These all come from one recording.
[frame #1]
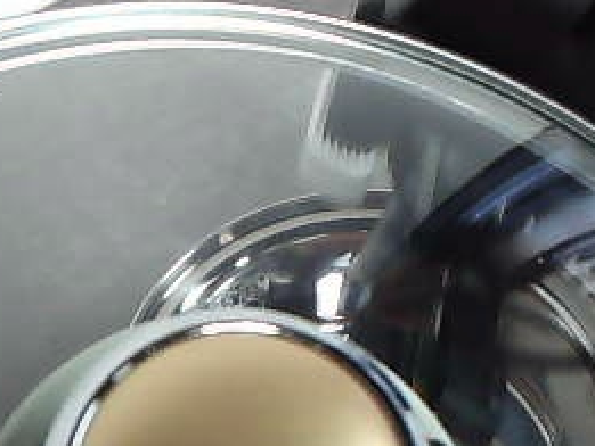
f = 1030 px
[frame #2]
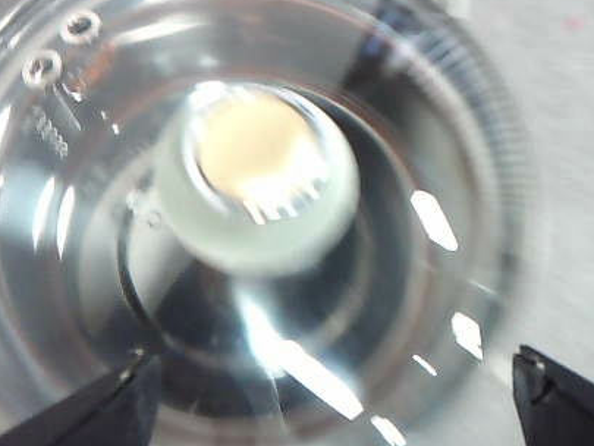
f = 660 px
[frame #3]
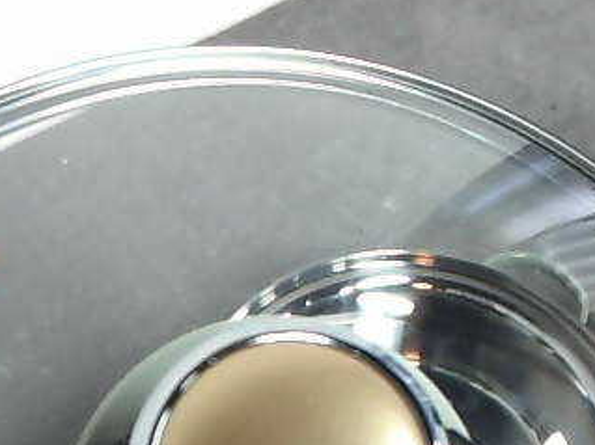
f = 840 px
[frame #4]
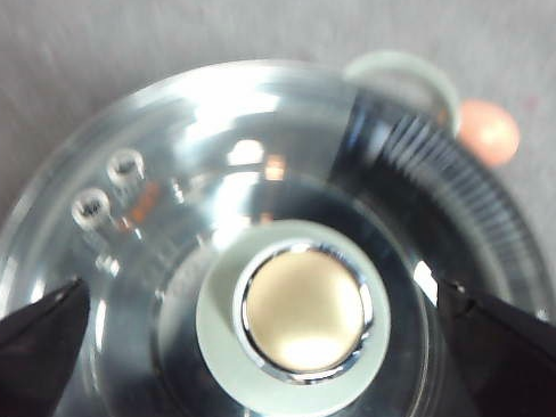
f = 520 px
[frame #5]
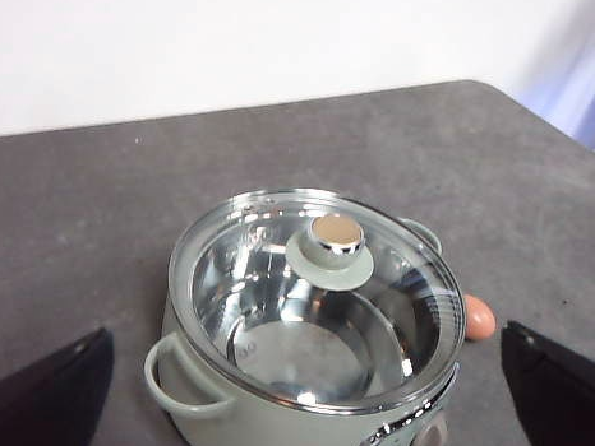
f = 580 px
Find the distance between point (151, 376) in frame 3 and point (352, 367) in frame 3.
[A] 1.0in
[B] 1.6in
[B] 1.6in
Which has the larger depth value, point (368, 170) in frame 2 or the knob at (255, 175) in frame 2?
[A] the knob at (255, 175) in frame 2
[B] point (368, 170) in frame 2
[B] point (368, 170) in frame 2
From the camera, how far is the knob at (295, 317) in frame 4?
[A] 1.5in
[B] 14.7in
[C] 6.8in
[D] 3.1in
[C] 6.8in
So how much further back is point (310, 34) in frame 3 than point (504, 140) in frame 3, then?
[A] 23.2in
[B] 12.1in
[A] 23.2in
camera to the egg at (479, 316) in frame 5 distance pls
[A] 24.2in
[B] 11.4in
[A] 24.2in
